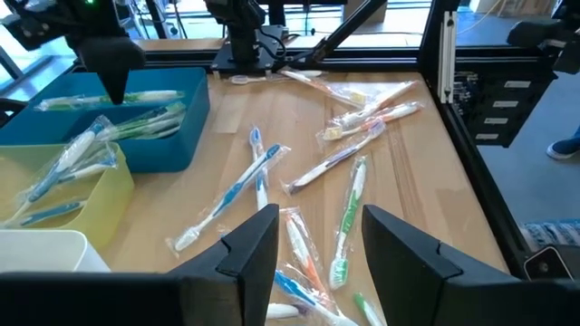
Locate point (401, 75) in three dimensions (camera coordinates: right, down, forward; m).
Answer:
(0.211, -0.176, 0.569)

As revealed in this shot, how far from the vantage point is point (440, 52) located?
0.504m

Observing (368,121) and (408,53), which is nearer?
(368,121)

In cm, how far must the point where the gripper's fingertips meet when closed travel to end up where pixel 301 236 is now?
22.9

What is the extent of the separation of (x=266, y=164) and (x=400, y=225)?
323 mm

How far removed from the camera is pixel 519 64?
1.773 ft

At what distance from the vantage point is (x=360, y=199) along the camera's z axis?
0.367 metres

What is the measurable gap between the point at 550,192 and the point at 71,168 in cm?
179.0

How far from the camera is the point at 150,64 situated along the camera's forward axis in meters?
0.621

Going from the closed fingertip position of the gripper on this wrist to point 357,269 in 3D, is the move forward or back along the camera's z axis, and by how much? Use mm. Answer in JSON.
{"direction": "forward", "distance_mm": 195}

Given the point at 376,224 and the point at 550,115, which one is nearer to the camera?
the point at 376,224

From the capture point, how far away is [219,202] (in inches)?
14.60

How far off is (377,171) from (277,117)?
0.192m

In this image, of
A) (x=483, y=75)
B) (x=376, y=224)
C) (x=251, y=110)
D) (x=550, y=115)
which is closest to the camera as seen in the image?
(x=376, y=224)

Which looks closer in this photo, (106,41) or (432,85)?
(106,41)

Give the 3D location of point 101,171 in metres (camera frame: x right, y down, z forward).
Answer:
(-0.218, 0.007, 0.331)

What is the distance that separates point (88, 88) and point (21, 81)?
270.1 cm

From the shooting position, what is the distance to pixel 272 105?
1.703ft

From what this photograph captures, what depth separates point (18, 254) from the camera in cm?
28.4

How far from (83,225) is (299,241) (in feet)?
0.736

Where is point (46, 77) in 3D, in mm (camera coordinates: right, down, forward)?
(-2051, -738, 2420)

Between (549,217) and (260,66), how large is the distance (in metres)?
1.435

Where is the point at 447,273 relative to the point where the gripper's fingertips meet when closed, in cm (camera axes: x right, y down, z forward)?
(2.2, 0.3, -5.0)

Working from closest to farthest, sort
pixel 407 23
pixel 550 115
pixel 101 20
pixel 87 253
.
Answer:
pixel 87 253, pixel 101 20, pixel 550 115, pixel 407 23

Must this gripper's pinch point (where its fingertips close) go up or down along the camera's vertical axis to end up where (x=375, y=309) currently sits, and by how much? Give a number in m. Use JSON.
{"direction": "down", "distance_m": 0.117}

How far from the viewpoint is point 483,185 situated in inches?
14.58

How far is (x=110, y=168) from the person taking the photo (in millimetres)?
336
